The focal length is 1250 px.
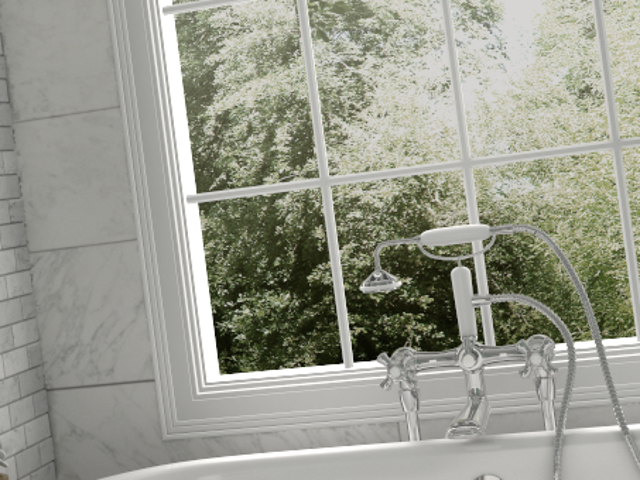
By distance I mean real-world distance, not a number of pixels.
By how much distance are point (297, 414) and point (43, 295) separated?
0.79 metres

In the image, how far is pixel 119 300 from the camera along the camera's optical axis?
346 cm

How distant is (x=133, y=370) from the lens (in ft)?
11.4

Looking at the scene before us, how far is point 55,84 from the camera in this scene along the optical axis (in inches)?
136

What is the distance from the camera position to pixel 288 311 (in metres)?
8.69

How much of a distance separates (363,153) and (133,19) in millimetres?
5145

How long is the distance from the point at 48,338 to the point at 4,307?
8.0 inches

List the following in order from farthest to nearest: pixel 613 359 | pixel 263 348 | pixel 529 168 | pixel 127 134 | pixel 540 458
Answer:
1. pixel 263 348
2. pixel 529 168
3. pixel 127 134
4. pixel 613 359
5. pixel 540 458

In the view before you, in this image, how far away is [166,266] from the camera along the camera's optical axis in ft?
11.2

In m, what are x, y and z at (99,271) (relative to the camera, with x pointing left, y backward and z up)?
(0.61, -3.47, -0.09)

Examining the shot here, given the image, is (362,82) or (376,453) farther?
(362,82)

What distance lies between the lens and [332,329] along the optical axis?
340 inches

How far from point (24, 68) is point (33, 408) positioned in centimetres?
94

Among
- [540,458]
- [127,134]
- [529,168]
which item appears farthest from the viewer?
[529,168]

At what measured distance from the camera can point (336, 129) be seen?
335 inches

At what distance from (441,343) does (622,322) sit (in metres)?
1.20

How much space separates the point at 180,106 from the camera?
344 cm

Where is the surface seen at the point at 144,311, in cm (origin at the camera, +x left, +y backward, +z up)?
(48, -345, -19)

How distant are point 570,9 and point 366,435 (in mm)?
5347

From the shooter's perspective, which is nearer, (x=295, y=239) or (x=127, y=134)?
(x=127, y=134)

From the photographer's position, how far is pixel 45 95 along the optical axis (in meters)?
3.47

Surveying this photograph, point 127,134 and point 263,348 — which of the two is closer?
point 127,134

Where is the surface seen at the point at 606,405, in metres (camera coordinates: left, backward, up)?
(-0.72, -3.15, -0.41)
